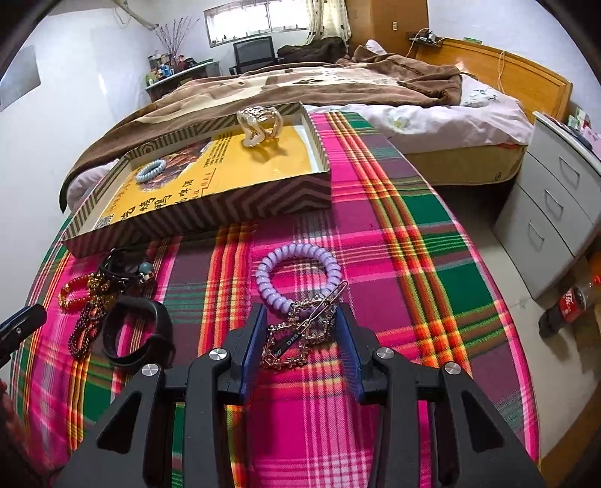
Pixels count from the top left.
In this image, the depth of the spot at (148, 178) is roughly 10.5 in.
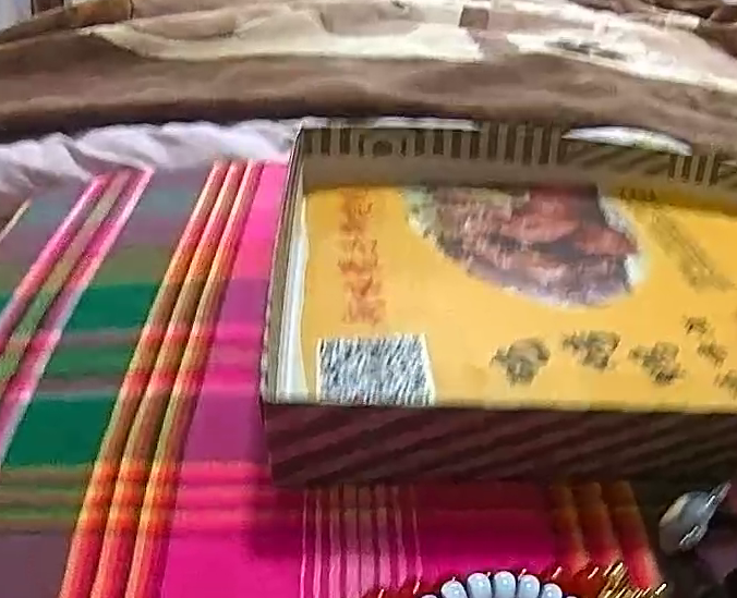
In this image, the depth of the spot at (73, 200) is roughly 14.8 in.
